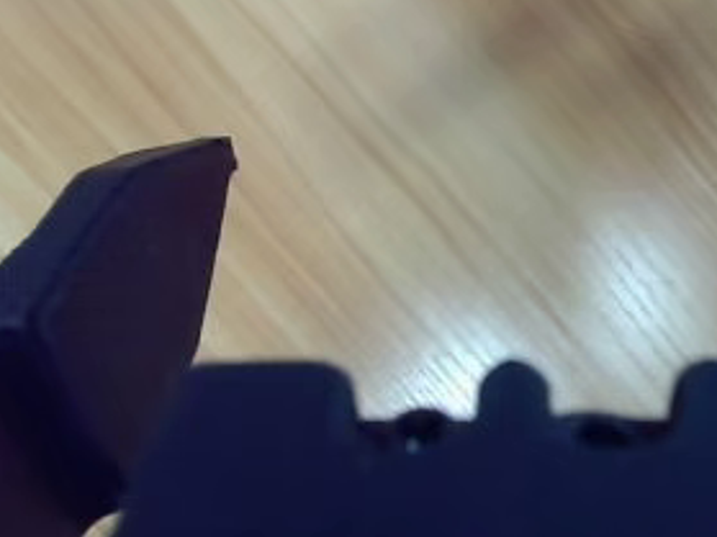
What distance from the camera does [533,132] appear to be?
23.9cm

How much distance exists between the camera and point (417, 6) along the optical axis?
242 millimetres

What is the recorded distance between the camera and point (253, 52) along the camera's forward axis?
0.257 metres

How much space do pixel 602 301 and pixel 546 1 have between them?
100 millimetres

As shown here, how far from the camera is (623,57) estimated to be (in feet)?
0.749

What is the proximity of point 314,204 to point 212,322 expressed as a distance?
0.054 meters

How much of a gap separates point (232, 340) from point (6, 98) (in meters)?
0.112

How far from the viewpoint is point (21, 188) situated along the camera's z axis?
284 mm

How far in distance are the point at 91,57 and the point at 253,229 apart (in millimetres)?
79

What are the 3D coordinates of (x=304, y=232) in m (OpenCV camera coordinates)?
(-0.017, -0.012, 0.263)

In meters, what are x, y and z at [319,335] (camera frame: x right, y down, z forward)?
(-0.012, 0.022, 0.267)

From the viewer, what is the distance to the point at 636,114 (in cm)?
23.0

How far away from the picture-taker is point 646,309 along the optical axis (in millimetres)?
239

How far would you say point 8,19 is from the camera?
0.905 feet

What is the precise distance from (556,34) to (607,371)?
0.366 ft

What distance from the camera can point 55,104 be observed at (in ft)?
0.908

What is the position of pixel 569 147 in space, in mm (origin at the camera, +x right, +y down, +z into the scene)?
(67, -39, 237)
